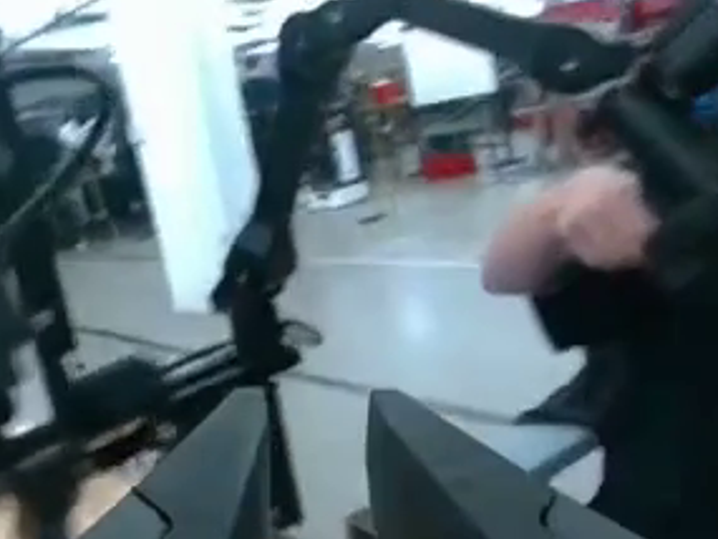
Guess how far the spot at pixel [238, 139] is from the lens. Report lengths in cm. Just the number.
375.7
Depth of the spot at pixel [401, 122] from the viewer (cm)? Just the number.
436.2
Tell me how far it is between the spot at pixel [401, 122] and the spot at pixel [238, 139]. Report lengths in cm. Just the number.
99.8
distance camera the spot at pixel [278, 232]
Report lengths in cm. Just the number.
86.3
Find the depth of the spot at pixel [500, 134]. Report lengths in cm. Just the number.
435.3
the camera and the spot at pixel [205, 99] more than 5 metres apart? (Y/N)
N
